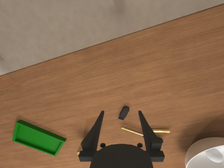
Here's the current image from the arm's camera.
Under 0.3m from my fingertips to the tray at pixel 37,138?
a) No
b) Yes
a)
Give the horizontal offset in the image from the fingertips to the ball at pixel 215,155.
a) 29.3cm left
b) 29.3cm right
b)
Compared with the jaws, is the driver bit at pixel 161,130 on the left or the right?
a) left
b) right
b)
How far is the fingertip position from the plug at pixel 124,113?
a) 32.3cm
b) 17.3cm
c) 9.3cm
c)
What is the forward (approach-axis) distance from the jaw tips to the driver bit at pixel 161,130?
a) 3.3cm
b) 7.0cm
b)
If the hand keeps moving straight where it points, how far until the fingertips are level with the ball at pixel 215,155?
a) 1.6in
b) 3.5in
a)
